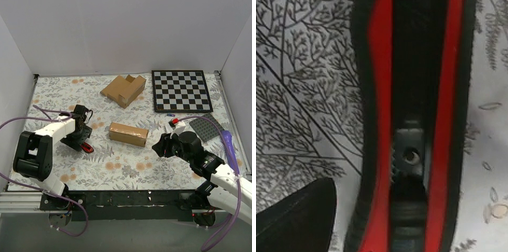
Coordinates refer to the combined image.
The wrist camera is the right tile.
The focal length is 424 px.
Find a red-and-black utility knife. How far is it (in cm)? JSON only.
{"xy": [412, 94], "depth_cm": 12.0}
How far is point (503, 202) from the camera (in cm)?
16.8
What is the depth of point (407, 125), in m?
0.126
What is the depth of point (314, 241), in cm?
12.6
